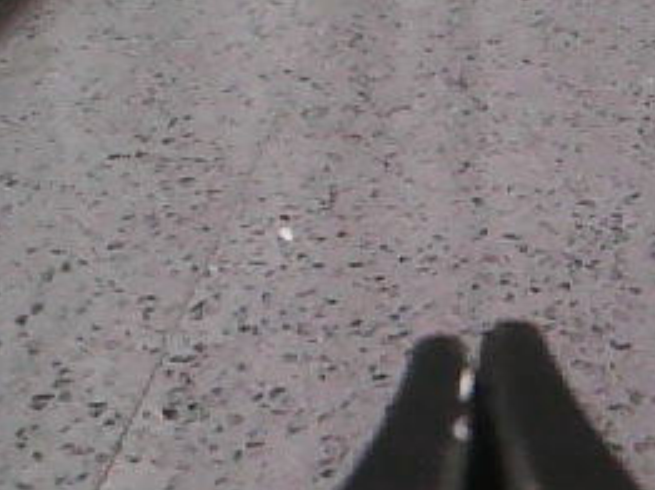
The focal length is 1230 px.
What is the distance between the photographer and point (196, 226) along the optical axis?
26.5 centimetres

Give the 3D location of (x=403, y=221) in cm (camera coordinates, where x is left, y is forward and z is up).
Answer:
(-1.6, 26.7, 0.5)

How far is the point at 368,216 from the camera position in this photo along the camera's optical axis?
269mm

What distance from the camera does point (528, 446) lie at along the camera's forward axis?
9.1cm

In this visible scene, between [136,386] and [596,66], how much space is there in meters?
0.164

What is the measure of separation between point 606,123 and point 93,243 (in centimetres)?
12.8

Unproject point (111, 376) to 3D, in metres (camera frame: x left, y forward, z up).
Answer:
(0.038, 0.229, -0.023)

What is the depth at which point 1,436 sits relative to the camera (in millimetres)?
217

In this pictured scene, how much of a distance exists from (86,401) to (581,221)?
110 mm

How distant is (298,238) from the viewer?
262mm

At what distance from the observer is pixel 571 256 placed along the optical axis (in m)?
0.257

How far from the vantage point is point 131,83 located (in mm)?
315

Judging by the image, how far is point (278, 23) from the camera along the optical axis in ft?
1.133

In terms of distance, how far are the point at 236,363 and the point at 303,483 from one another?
3.1 centimetres

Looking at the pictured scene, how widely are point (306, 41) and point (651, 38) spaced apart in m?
0.099

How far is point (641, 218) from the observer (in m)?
0.269

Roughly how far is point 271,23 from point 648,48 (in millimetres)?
107

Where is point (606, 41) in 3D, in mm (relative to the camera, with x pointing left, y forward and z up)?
(-79, 340, 57)
